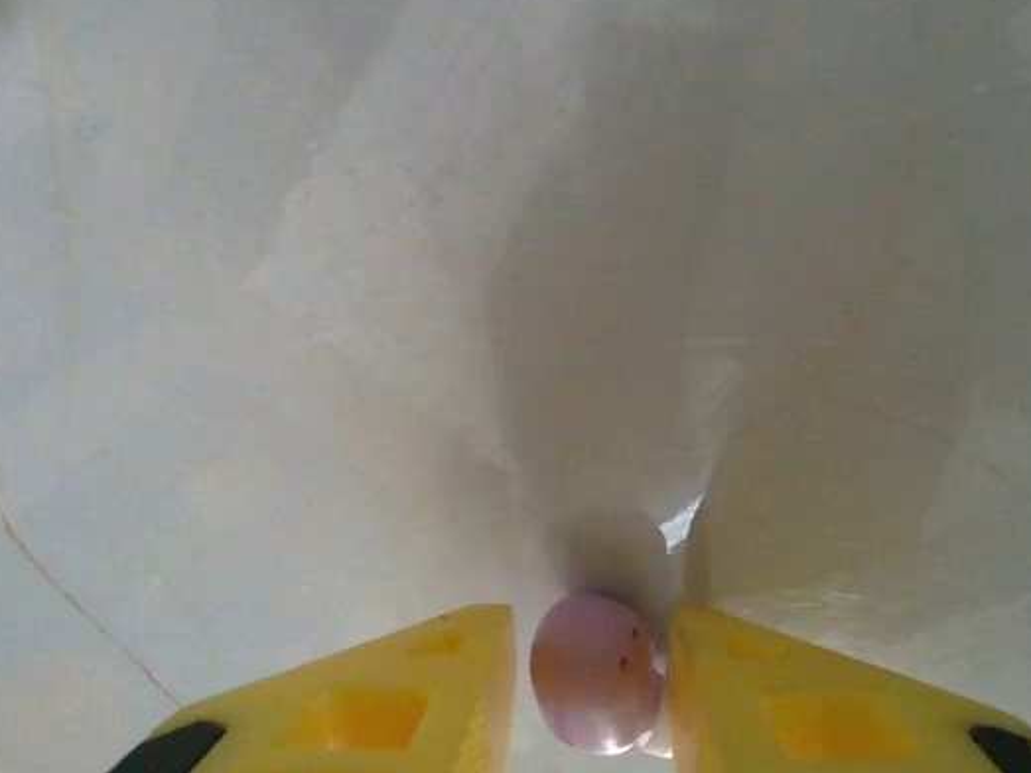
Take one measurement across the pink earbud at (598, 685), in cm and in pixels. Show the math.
Real size ≈ 1.9 cm
Opposite edges: (598, 594), (598, 754)
Size in the image = 754 - 594 = 160 px
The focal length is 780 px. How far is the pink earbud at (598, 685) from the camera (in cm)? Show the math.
Distance from the camera = focal length * real size / size in the image = 780 * 1.9 / 160 = 9.3 cm
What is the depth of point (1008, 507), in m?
0.077
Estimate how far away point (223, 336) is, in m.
0.091
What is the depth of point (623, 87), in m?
0.064
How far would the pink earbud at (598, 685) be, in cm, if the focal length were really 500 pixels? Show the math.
Distance from the camera = focal length * real size / size in the image = 500 * 1.9 / 160 = 5.9 cm
